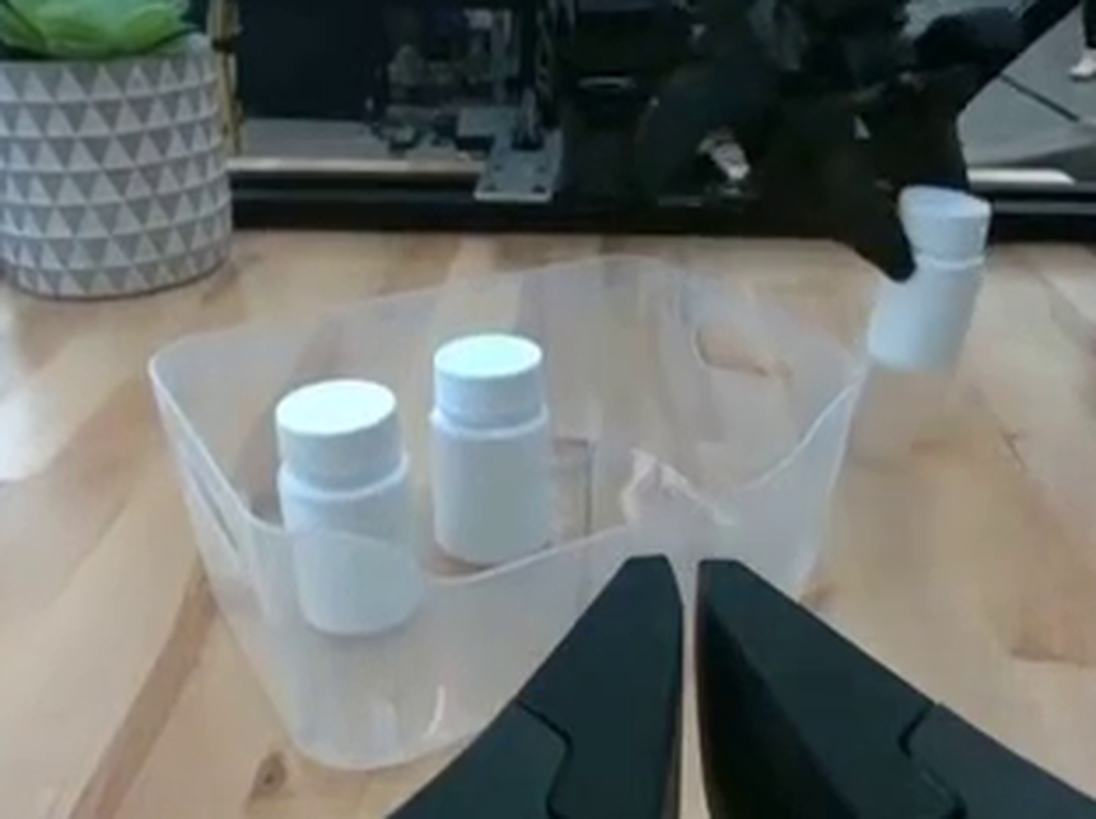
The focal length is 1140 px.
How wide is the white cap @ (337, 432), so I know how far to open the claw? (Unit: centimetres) 3.4 centimetres
